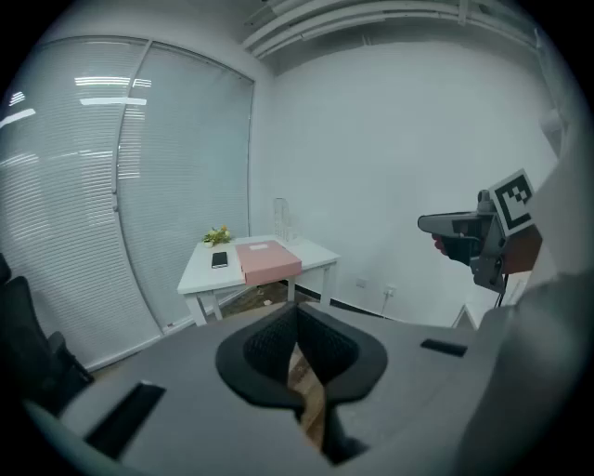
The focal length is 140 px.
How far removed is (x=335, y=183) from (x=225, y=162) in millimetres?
1015

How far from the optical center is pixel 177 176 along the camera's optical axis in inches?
31.88

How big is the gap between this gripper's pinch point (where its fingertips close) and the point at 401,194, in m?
1.148

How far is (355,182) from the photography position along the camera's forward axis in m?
1.040

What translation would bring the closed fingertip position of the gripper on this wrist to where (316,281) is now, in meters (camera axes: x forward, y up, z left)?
(1.300, -0.412, -0.196)

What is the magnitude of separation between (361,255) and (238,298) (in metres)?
1.261

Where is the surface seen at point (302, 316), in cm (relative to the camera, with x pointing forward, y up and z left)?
(9.4, -5.8, -0.3)

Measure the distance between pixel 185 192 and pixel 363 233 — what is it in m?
1.459

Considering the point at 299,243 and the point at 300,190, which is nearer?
the point at 299,243

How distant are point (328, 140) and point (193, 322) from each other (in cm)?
200.5

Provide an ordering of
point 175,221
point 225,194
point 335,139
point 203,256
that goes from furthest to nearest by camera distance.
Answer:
point 225,194 → point 335,139 → point 175,221 → point 203,256

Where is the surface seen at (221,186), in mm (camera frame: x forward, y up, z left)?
(1147, 458, 693)

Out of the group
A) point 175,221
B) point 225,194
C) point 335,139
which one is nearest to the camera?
point 175,221

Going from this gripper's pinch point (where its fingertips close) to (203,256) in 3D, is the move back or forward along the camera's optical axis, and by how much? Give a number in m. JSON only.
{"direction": "forward", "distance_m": 0.518}

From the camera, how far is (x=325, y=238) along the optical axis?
1264mm

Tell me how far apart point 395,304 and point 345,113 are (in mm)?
1716

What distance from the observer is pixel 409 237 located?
2.961 ft

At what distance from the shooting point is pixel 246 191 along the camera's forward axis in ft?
4.552

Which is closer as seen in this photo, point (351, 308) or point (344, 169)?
point (344, 169)

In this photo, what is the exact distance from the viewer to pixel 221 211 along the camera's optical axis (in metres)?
1.198

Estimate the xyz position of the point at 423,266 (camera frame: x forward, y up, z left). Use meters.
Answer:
(0.870, -0.235, -0.994)

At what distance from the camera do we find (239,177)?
1285mm

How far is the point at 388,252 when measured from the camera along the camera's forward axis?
1.007 metres

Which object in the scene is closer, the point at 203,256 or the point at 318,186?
the point at 203,256

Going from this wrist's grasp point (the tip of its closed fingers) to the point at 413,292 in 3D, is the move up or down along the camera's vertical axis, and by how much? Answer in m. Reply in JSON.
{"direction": "down", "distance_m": 0.416}

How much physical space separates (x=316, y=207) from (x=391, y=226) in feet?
2.140

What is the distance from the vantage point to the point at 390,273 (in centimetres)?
102.2
